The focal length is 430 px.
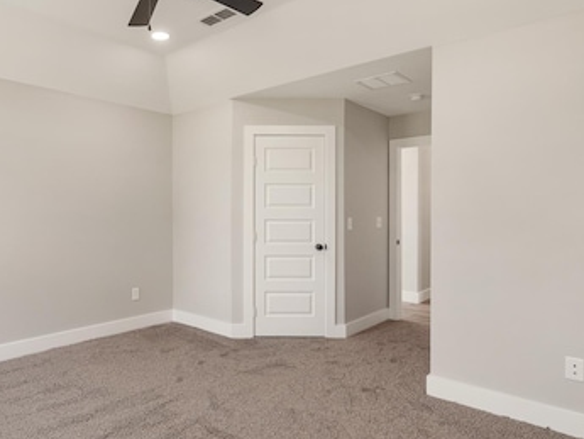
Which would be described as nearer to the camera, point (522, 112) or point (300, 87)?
point (522, 112)

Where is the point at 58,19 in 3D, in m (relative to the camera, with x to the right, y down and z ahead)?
(-1.85, -1.59, 3.04)

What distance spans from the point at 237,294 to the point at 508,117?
8.96 ft

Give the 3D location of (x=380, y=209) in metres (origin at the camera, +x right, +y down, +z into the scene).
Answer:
(0.92, -0.12, 5.30)

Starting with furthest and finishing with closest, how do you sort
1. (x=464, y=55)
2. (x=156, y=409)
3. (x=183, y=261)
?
(x=183, y=261) → (x=464, y=55) → (x=156, y=409)

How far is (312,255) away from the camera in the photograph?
4553 mm

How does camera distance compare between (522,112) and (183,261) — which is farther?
(183,261)

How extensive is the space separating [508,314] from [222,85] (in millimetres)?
2985

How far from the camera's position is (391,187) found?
545 cm

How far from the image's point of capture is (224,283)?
14.6 ft

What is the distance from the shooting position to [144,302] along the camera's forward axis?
14.7 ft

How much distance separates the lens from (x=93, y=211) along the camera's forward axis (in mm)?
3945

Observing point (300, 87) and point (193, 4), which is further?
point (300, 87)

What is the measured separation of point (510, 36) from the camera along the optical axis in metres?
3.03

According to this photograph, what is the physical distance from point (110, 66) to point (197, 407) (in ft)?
10.1

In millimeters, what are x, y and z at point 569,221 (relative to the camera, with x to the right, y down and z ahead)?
(1537, 9, 2916)

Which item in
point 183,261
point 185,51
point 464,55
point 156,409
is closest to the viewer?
point 156,409

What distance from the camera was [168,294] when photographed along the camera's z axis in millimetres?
4754

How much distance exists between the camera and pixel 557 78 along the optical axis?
2917mm

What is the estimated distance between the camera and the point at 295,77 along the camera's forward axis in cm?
381

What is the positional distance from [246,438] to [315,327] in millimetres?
2175

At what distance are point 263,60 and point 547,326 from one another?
9.14 feet

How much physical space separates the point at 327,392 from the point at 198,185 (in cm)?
249
